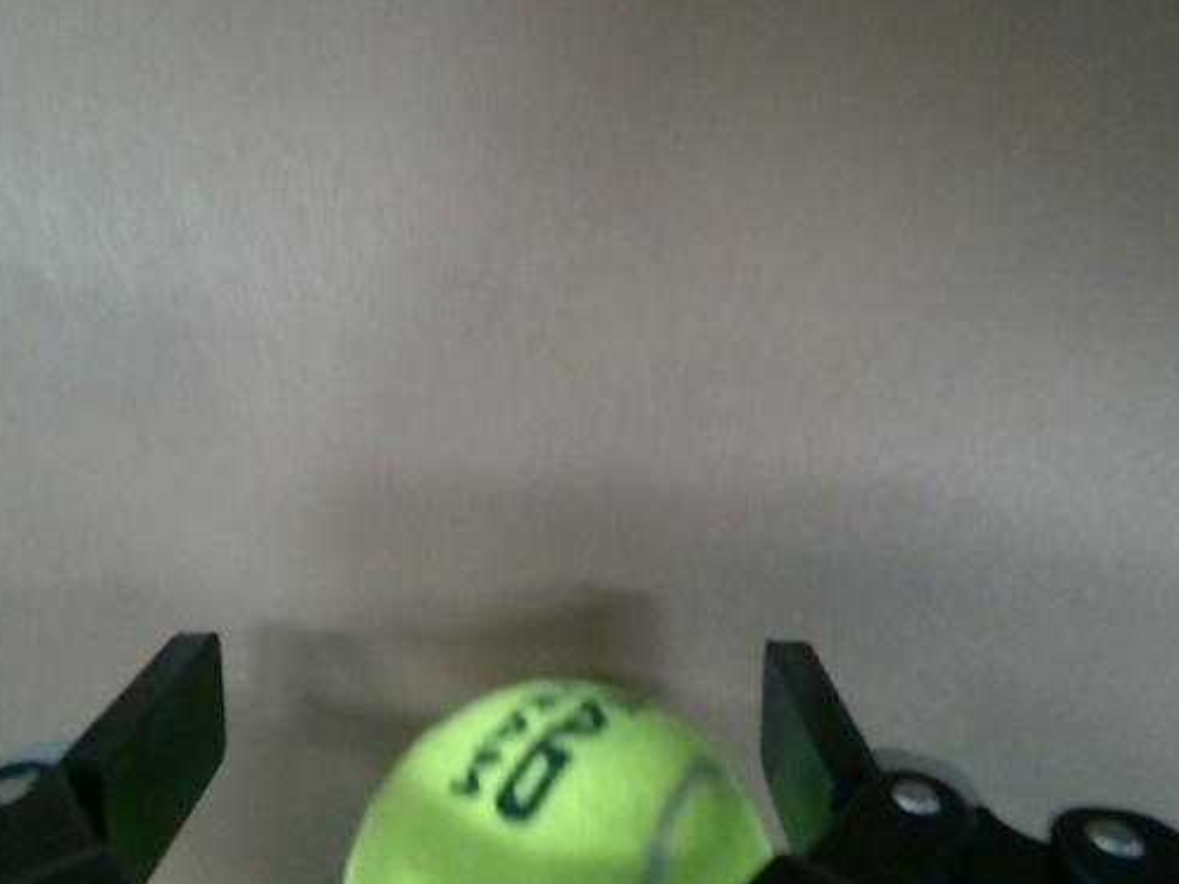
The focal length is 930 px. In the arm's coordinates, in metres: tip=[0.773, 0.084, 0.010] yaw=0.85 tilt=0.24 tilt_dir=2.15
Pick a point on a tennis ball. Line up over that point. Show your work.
Tennis ball: pixel (551, 787)
Where the gripper would land: (500, 661)
Gap right in the image ≈ 0.007 m
Gap up in the image ≈ -0.009 m
Image right, in the arm's axes = (cos(yaw), sin(yaw)) = (cos(0.85), sin(0.85)) = (0.660, 0.751)
Image up, in the arm's axes = (-sin(yaw), cos(yaw)) = (-0.751, 0.660)
Move = gap right × image right + gap up × image up = 0.007 × (0.660, 0.751) + (-0.009) × (-0.751, 0.660) = (0.011, -0.001) m
New position = tip + move = (0.773, 0.084) + (0.011, -0.001) = (0.784, 0.083) m
Distance to move = √(0.011² + (-0.001)²) = 0.011 m
Already lined up (within 0.02 m)? 0.011 < 0.02, so yes
